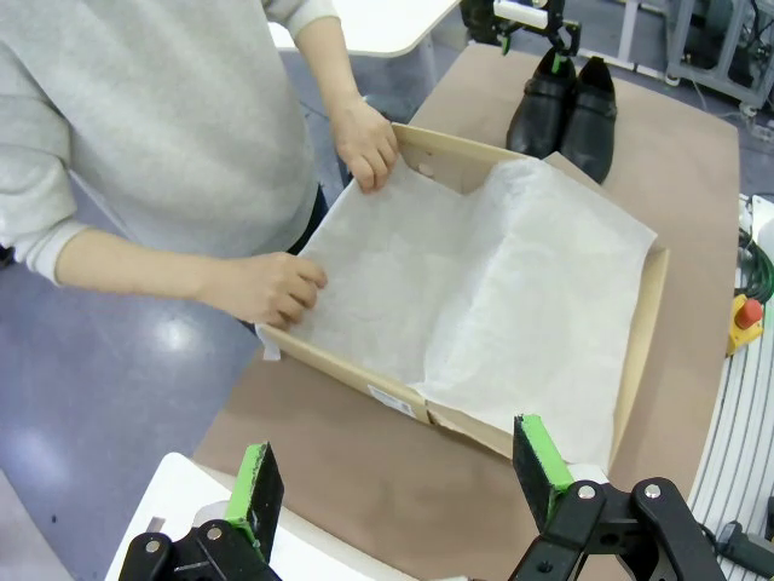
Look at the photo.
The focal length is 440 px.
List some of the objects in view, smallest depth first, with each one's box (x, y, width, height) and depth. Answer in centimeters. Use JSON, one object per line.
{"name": "white tissue paper", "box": [293, 160, 362, 307], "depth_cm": 45.1}
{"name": "red emergency stop button", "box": [734, 299, 29, 30], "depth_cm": 50.0}
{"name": "black leather shoe", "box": [560, 57, 57, 127], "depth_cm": 59.1}
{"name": "black leather shoe", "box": [507, 48, 69, 111], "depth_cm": 62.1}

